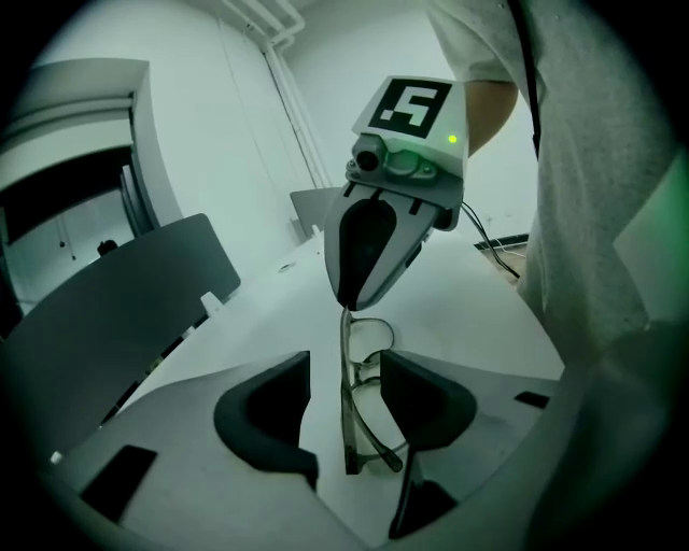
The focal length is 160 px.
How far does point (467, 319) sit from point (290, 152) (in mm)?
1377

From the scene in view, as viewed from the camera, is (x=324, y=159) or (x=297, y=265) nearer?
(x=297, y=265)

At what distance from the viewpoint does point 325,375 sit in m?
0.138

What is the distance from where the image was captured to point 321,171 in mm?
1226

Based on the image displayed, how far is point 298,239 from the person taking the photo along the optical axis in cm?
94.5

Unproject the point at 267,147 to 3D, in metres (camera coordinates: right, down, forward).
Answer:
(-0.464, -0.749, 0.770)

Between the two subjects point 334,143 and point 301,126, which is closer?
point 301,126

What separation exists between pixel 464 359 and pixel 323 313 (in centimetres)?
17.8

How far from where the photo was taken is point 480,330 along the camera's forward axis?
0.120 metres

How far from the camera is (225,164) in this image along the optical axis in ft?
1.675

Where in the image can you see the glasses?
(350, 377)

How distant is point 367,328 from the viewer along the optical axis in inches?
6.92

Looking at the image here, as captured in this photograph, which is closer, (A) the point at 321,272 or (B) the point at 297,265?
(A) the point at 321,272

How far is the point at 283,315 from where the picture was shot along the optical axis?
25.6cm

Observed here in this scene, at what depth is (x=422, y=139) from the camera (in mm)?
85

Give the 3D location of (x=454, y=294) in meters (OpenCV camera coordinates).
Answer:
(0.131, 0.025, 0.173)

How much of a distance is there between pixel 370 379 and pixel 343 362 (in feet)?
0.106

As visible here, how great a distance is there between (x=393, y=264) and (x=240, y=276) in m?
0.597
